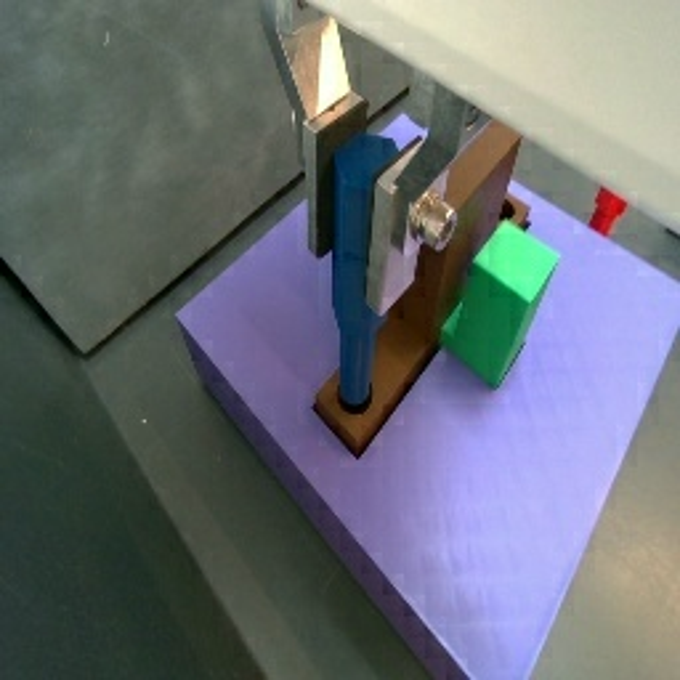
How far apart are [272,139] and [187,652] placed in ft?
1.037

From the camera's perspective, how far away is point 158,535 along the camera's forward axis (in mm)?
229

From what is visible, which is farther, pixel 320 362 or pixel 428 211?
pixel 320 362

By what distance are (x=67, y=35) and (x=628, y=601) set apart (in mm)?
454

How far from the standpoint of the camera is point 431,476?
0.678 ft

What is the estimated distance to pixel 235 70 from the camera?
0.363m

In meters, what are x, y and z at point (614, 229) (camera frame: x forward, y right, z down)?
(0.362, 0.248, -0.075)

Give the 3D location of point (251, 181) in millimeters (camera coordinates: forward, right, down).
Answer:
(373, -73, -109)

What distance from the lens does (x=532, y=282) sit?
19.1cm

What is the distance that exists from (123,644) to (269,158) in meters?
0.314

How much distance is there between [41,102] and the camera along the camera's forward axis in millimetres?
291

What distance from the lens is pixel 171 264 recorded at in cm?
34.0

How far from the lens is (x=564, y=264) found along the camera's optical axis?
270 millimetres

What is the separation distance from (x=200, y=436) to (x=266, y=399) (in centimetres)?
7.7

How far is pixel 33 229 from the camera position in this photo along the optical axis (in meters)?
0.291

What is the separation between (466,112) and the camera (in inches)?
3.88

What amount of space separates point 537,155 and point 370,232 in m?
0.357

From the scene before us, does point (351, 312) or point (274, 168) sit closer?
point (351, 312)

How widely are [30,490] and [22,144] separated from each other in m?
0.215

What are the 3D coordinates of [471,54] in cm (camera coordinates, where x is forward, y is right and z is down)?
(6.8, 2.3, -3.6)

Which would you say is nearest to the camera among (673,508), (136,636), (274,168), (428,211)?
(428,211)

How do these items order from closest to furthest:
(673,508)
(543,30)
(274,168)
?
(543,30) < (673,508) < (274,168)

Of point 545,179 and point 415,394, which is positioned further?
point 545,179
